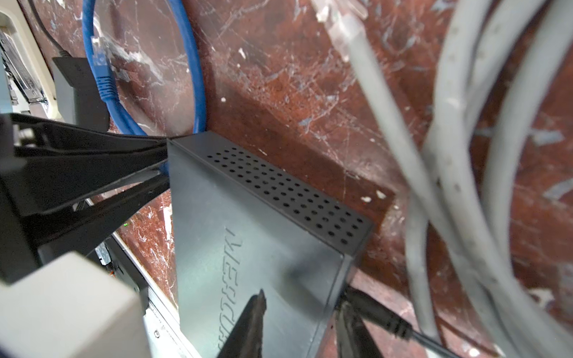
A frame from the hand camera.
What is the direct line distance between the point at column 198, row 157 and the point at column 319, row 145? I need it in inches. ~2.1 in
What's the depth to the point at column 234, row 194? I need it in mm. ~101 mm
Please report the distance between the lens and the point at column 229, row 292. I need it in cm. ~13.0 cm
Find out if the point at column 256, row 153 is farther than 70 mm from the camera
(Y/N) Y
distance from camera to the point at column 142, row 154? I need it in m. ~0.131 m
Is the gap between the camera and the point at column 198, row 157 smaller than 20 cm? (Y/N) Y
